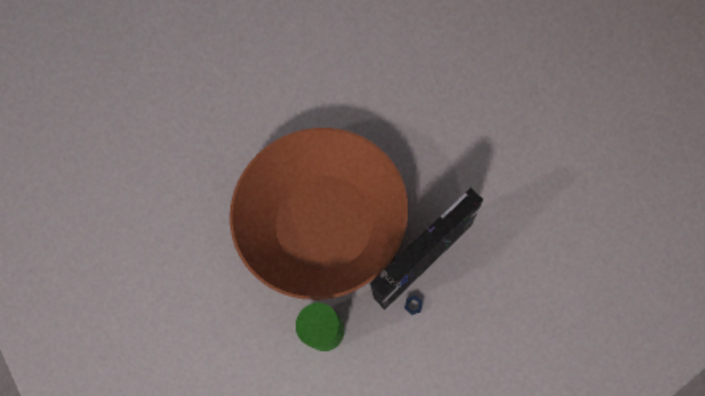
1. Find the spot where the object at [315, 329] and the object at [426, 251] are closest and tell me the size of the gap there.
Around 4 centimeters.
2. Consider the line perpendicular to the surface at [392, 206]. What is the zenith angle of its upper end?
Around 55°.
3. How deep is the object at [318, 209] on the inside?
Around 5 centimeters.
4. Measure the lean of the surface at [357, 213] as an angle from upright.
Around 90°.
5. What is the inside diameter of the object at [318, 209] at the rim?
Around 16 centimeters.
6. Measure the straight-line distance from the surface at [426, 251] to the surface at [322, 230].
Around 14 centimeters.
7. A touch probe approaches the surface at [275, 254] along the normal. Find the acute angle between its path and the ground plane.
Around 38°.
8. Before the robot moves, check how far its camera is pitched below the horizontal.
Around 72°.
